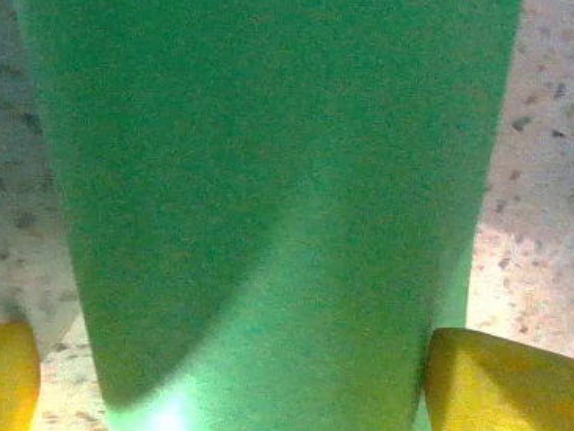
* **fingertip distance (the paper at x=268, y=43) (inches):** 2
